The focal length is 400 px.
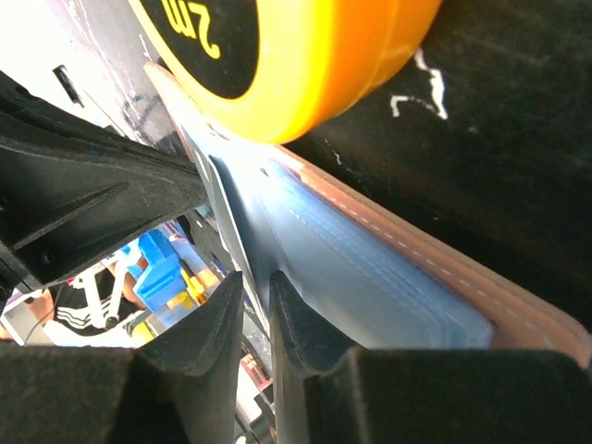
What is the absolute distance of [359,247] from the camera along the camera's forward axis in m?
0.083

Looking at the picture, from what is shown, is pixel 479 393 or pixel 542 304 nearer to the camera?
pixel 479 393

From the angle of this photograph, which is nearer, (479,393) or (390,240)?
(479,393)

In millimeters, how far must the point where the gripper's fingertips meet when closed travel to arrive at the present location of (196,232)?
242

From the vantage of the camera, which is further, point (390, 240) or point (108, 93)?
point (108, 93)

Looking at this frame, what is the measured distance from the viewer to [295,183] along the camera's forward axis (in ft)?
0.309

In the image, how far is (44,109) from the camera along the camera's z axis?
0.486ft

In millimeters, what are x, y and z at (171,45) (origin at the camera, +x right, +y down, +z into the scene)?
(-20, -29, 64)

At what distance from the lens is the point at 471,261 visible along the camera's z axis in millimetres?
66

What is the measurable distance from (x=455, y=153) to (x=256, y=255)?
0.082 metres

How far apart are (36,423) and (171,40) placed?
0.056 metres

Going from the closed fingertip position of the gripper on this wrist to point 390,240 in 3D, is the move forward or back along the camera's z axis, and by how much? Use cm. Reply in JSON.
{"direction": "back", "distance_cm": 7.0}

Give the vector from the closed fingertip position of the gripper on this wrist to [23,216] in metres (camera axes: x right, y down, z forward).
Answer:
(-0.092, -0.023, 0.001)

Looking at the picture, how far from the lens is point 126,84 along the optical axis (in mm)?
225

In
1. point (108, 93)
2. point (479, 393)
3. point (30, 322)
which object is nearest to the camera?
point (479, 393)

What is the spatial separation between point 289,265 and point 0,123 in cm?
10.8

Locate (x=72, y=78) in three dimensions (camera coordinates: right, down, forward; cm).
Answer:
(-29.7, -19.2, 50.7)

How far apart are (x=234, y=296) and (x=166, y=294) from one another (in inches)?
30.13

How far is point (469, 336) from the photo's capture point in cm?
6.7

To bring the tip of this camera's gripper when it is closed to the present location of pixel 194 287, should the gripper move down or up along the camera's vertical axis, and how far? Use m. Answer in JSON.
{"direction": "down", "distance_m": 0.100}

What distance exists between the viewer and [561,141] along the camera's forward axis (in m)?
0.046

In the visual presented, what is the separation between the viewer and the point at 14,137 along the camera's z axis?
0.126 meters

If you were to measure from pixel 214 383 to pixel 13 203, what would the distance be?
0.132 meters

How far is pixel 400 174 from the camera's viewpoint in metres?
0.072

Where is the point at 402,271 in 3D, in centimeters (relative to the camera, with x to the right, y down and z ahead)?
(1.9, 0.9, 7.5)

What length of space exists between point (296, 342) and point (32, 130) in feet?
0.400

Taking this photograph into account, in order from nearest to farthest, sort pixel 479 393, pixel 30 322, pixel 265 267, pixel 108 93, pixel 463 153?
pixel 479 393 < pixel 463 153 < pixel 265 267 < pixel 108 93 < pixel 30 322
